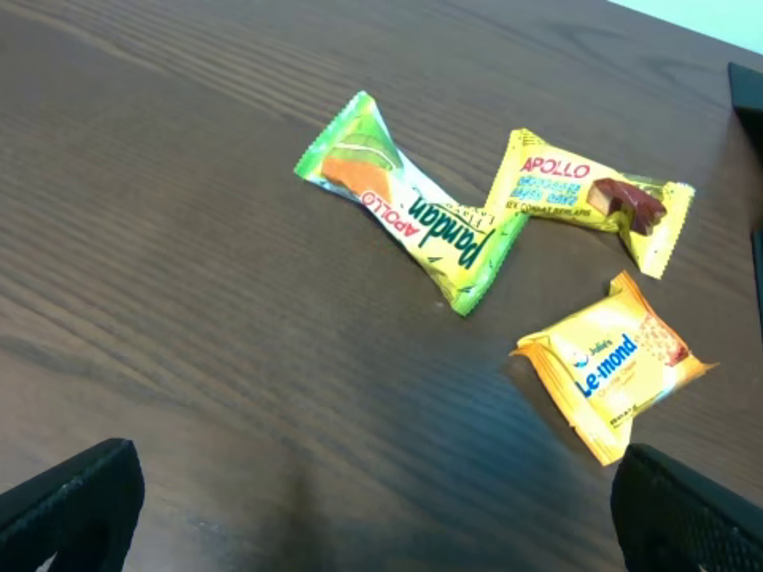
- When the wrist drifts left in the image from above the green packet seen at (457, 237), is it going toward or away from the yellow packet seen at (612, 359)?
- away from
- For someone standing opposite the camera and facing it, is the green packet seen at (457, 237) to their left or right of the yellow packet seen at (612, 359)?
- right
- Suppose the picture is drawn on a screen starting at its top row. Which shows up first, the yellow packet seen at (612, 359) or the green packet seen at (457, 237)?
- the green packet
